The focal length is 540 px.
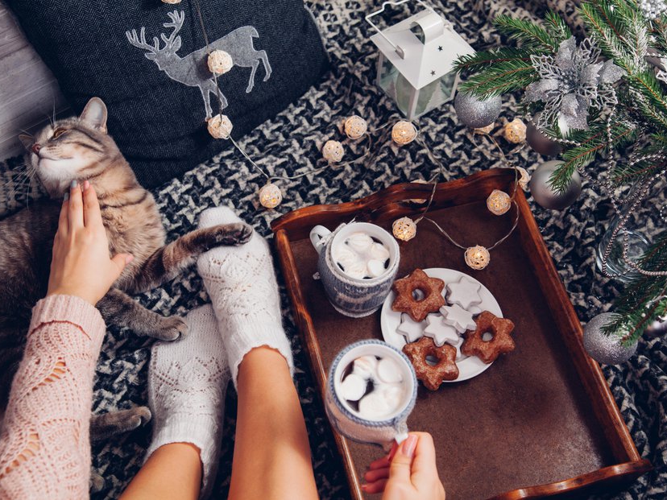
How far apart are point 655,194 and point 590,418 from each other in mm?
402

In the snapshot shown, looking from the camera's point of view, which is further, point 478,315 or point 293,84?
point 293,84

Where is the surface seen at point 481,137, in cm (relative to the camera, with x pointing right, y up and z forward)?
(34, 26, 126)

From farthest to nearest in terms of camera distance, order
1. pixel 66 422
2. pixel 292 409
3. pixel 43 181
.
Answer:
pixel 43 181
pixel 292 409
pixel 66 422

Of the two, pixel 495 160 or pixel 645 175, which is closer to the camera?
pixel 645 175

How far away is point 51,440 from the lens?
73 cm

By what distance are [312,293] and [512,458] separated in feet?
1.51

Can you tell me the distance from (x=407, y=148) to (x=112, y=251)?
0.69m

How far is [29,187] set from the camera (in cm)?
114

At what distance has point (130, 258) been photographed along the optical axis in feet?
3.36

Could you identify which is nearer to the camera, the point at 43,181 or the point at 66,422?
the point at 66,422

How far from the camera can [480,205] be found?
1.14 metres

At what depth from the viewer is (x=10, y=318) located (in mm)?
1029

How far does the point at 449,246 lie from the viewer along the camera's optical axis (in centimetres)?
110

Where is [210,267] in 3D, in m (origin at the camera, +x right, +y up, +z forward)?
(-0.26, -0.04, 1.11)

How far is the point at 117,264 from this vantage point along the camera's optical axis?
0.98 m

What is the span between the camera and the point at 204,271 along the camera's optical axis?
1130 mm

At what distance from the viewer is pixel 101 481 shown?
0.98 m

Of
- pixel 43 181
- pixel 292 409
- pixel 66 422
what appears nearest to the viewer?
pixel 66 422

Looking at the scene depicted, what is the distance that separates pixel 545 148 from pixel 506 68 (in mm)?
249

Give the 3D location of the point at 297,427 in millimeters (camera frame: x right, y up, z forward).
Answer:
(-60, -296, 893)

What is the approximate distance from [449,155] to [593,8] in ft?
1.60

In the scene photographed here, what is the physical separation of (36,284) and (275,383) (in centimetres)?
54
